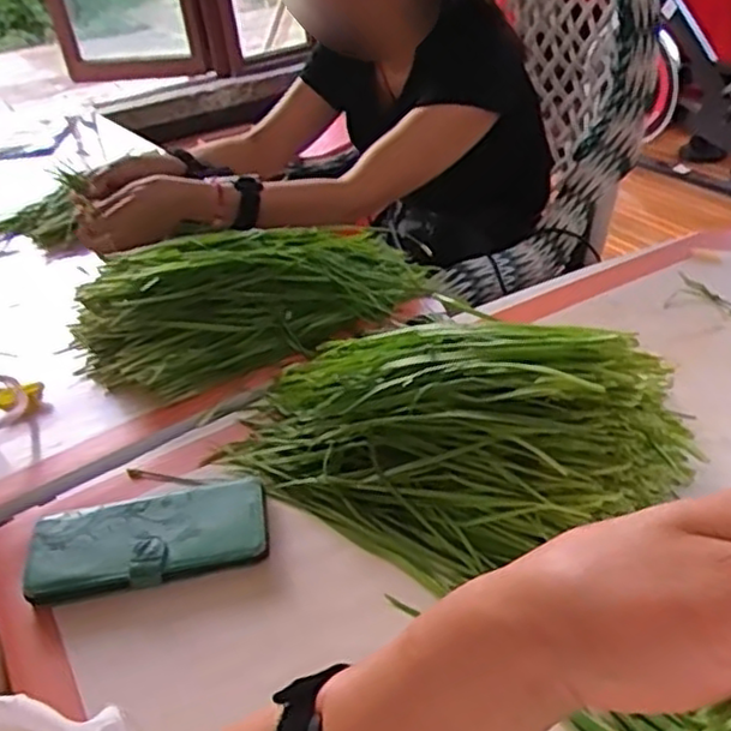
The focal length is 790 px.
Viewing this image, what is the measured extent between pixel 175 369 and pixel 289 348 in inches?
4.06

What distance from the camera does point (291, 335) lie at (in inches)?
28.51

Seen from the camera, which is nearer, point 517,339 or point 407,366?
point 517,339

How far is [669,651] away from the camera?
0.194 metres

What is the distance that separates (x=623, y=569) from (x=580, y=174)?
101.7 cm

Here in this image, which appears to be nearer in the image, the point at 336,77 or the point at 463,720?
the point at 463,720

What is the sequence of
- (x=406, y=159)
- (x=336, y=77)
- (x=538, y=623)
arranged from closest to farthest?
(x=538, y=623)
(x=406, y=159)
(x=336, y=77)

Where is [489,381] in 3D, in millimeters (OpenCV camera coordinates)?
(78, 10, 499)

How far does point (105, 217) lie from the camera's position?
881 millimetres

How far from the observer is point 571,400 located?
0.459 meters

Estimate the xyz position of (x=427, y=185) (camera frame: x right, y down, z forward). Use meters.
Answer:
(0.085, -0.245, 1.086)

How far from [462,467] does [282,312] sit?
0.302 meters

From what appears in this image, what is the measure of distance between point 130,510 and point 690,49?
2.431m

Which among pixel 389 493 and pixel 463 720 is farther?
pixel 389 493

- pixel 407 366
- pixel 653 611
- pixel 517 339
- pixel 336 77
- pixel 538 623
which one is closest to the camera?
pixel 653 611

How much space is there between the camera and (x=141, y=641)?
50.5cm

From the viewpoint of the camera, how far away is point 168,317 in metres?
0.729

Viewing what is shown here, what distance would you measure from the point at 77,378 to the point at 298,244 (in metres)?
0.250

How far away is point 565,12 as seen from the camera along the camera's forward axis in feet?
3.974

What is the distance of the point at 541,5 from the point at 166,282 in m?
0.827

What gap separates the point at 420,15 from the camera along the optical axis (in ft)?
3.787

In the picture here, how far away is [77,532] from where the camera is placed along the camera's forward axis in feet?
1.812

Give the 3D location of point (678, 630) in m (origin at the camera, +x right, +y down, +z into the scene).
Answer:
(0.076, 0.065, 0.191)
